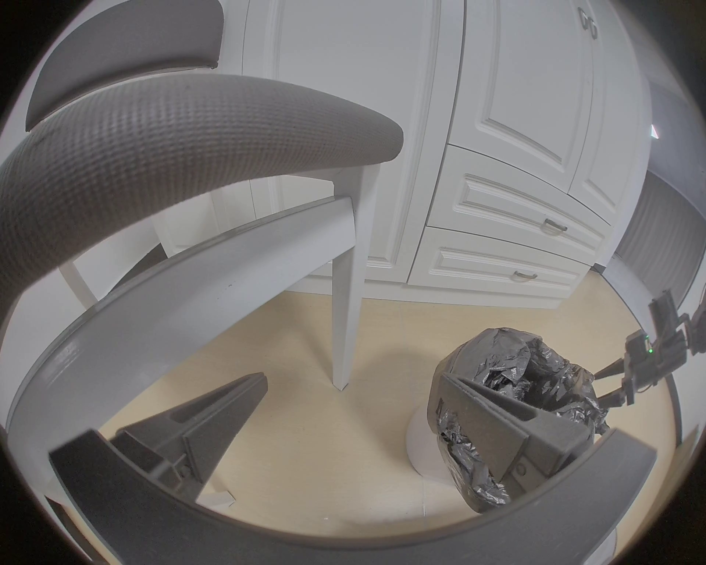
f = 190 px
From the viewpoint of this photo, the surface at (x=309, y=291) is 587 millimeters away.
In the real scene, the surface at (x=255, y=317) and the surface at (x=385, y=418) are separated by 427 millimeters, point to point.
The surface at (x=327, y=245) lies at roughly 124 millimeters from the camera.
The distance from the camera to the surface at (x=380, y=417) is 340 millimeters.
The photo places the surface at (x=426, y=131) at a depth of 286 millimeters.
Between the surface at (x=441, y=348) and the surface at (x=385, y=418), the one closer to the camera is the surface at (x=385, y=418).
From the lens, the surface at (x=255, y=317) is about 509 millimeters away.
